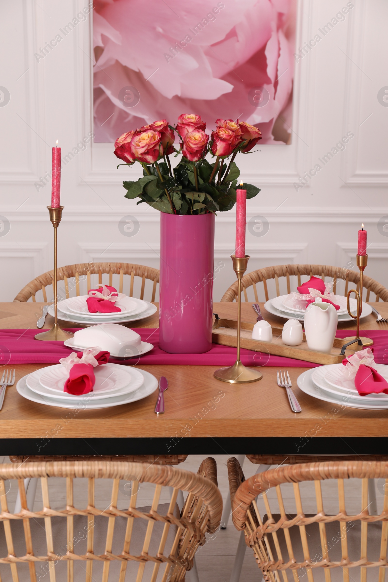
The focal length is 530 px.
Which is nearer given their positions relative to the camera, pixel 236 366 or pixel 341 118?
pixel 236 366

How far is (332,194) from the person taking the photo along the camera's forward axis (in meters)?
2.74

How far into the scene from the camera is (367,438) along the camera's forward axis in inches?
39.1

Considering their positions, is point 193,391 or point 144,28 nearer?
point 193,391

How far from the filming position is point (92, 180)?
2.63m

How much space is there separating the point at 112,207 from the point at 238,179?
652mm

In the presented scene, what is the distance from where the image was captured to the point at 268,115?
265 cm

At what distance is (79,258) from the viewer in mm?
2705

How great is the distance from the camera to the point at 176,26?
2.53 m

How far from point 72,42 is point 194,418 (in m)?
2.17

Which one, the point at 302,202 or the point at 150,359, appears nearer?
the point at 150,359

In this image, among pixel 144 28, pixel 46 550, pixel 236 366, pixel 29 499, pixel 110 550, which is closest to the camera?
pixel 110 550

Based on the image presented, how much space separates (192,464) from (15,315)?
104 centimetres

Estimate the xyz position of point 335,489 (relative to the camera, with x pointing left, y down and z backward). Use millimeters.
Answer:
(-541, 761, -2043)

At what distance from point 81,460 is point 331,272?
1.37 m

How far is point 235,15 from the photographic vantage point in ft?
8.38

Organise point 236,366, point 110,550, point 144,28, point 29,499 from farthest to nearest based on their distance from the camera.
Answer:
point 144,28, point 29,499, point 236,366, point 110,550

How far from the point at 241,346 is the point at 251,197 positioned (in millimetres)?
377

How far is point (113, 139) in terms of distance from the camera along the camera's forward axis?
103 inches

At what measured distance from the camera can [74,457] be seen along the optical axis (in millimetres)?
1176

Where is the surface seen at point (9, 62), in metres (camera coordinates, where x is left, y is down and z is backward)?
(0.88, -1.09, -2.55)

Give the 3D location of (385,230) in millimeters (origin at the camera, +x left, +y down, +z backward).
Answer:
(-996, -318, -2779)

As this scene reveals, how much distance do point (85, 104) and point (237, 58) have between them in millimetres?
768
